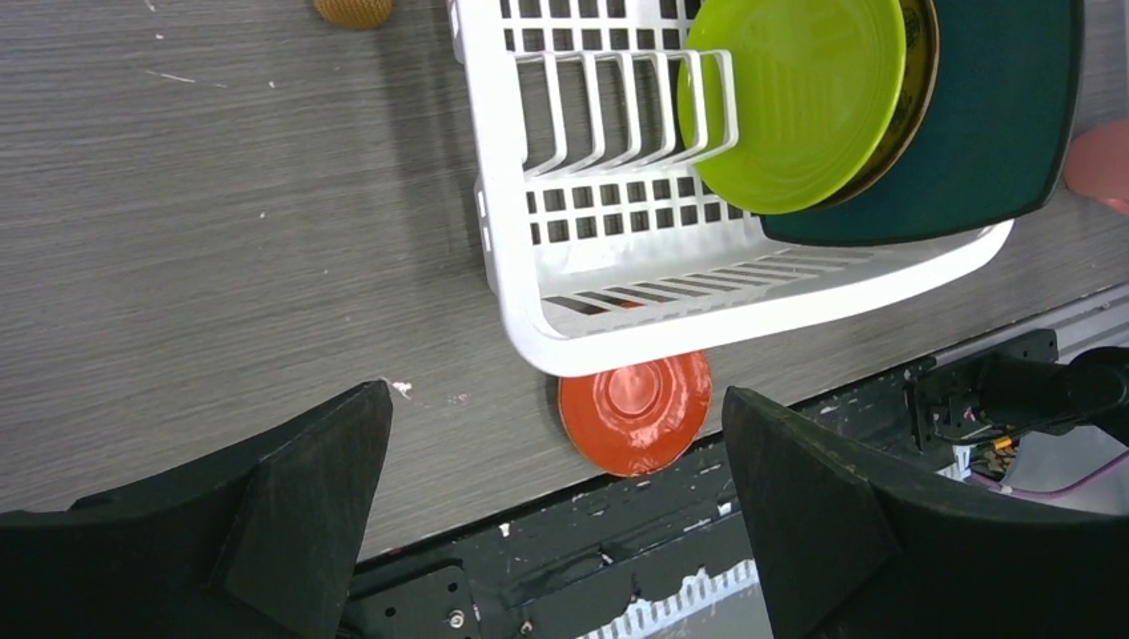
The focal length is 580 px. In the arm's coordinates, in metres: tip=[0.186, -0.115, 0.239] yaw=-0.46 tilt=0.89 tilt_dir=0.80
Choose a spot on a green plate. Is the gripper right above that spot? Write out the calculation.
Green plate: pixel (816, 49)
Spot straight below the gripper: (430, 336)
Offset right in the picture ≈ 0.191 m
Offset up in the picture ≈ 0.162 m
Picture right, in the arm's axes = (cos(yaw), sin(yaw)) = (cos(-0.46), sin(-0.46)) = (0.896, -0.444)
Picture up, in the arm's axes = (-sin(yaw), cos(yaw)) = (0.444, 0.896)
Move = offset right × picture right + offset up × picture up = 0.191 × (0.896, -0.444) + 0.162 × (0.444, 0.896) = (0.243, 0.060) m
Target = tip + move = (0.186, -0.115) + (0.243, 0.060) = (0.429, -0.055) m
Distance to move = √(0.243² + 0.060²) = 0.250 m
Lined up (within 0.02 m)? 0.250 ≥ 0.02, so no
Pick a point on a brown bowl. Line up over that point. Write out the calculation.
Brown bowl: pixel (907, 116)
Spot straight below the gripper: (430, 336)
Offset right in the picture ≈ 0.227 m
Offset up in the picture ≈ 0.121 m
Picture right, in the arm's axes = (cos(yaw), sin(yaw)) = (cos(-0.46), sin(-0.46)) = (0.896, -0.444)
Picture up, in the arm's axes = (-sin(yaw), cos(yaw)) = (0.444, 0.896)
Move = offset right × picture right + offset up × picture up = 0.227 × (0.896, -0.444) + 0.121 × (0.444, 0.896) = (0.257, 0.008) m
Target = tip + move = (0.186, -0.115) + (0.257, 0.008) = (0.443, -0.107) m
Distance to move = √(0.257² + 0.008²) = 0.257 m
Lined up already (within 0.02 m)? 0.257 ≥ 0.02, so no
